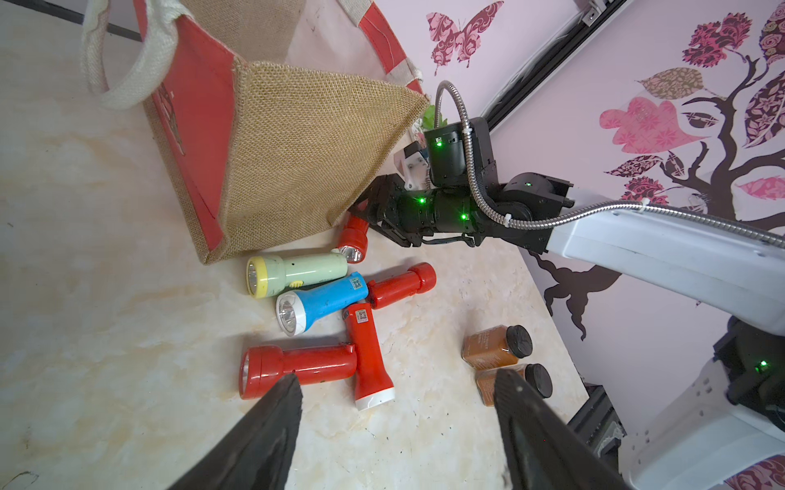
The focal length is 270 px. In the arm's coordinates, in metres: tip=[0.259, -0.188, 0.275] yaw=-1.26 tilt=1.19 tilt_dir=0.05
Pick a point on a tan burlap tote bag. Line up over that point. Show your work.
Tan burlap tote bag: pixel (288, 161)
Spot straight below the gripper: (253, 432)
Gap right in the image: about -0.052 m, ignoring height (the point only appears right of the landing spot because of the viewpoint)
Gap up in the image: about 0.181 m
Image right, in the arm's axes = (cos(yaw), sin(yaw)) = (cos(-1.26), sin(-1.26)) = (0.306, -0.952)
Image up, in the arm's axes = (-sin(yaw), cos(yaw)) = (0.952, 0.306)
Move = gap right * image right + gap up * image up = -0.052 * (0.306, -0.952) + 0.181 * (0.952, 0.306) = (0.156, 0.105) m
Goal = tip + move = (0.259, -0.188) + (0.156, 0.105) = (0.415, -0.083) m
Length of the move = sqrt(0.156^2 + 0.105^2) = 0.188 m
Lined up to begin with (within 0.02 m)? 0.188 >= 0.02, so no
